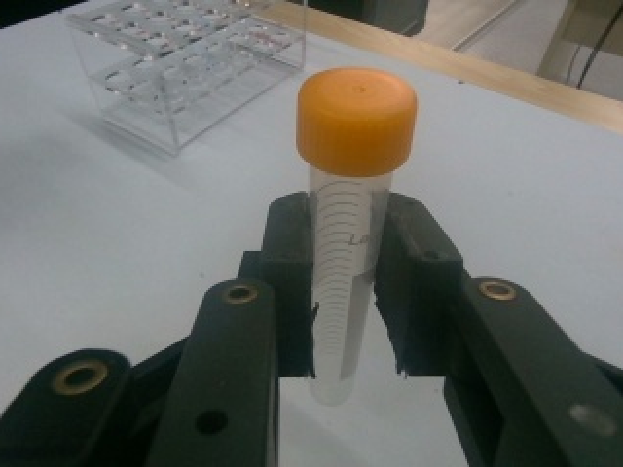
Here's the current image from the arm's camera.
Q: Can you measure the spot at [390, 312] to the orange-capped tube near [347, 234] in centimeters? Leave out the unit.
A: 1.9
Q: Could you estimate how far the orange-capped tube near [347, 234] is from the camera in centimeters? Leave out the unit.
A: 7.7
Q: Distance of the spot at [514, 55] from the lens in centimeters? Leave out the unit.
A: 193.9
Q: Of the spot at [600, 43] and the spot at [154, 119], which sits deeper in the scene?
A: spot at [600, 43]
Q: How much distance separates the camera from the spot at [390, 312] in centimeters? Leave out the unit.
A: 8.4
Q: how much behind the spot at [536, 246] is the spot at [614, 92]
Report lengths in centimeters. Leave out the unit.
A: 149.1
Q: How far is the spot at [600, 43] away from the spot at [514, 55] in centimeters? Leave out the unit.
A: 81.2
